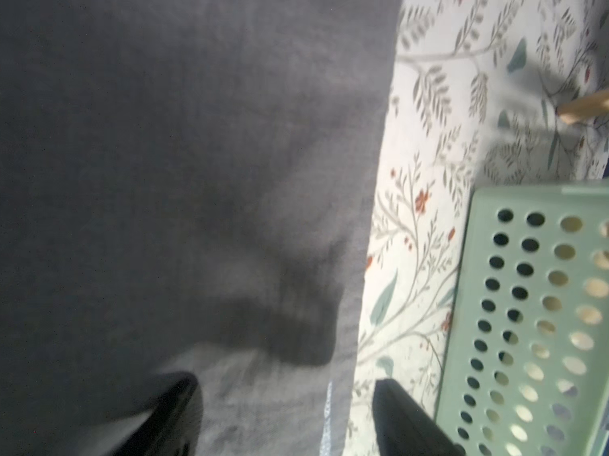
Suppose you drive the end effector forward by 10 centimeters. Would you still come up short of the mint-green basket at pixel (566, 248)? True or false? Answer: false
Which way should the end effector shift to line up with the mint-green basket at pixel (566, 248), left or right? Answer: Easy: right.
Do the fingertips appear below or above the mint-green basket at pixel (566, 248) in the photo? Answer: In the photo, the fingertips are below the mint-green basket at pixel (566, 248).
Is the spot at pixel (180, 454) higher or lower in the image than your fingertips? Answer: The spot at pixel (180, 454) is lower in the image.
